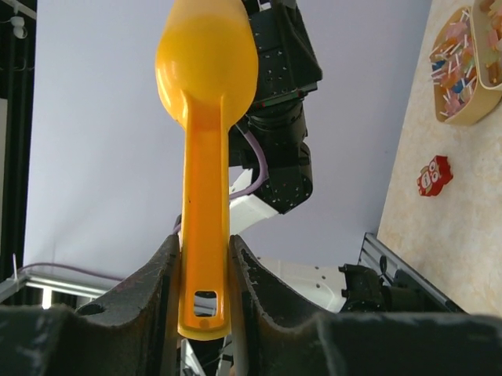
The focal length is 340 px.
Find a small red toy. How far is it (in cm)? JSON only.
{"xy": [434, 178], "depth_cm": 57.8}
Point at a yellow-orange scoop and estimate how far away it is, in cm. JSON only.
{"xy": [205, 54], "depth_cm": 16.7}
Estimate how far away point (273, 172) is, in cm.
38.5
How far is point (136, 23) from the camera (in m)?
0.836
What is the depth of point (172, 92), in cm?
17.5
